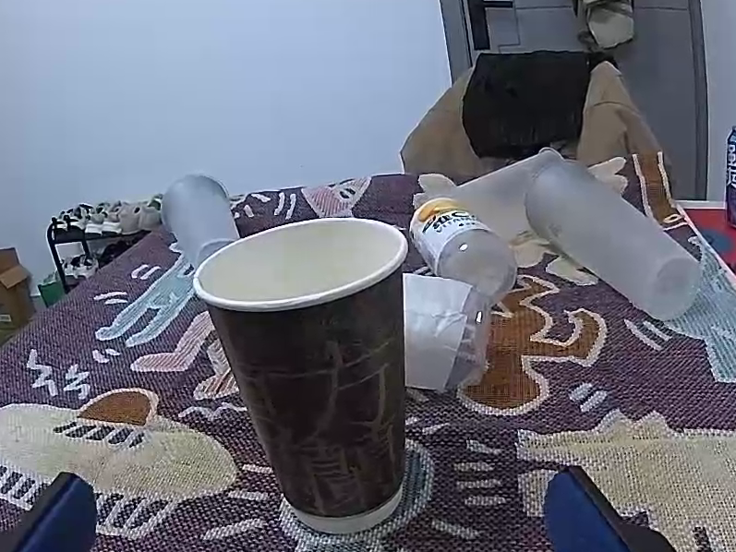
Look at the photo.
hey, in this photo is the dark paper cup on the left or right side of the plastic bottle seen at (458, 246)?
Answer: Left
hey, quick one: if someone slid the plastic bottle over to the dark paper cup, would it be getting closer to the camera or farther from it?
Answer: Closer
Does the dark paper cup measure wider than 4 inches? Write 1 for yes and 0 for no.
Answer: 0
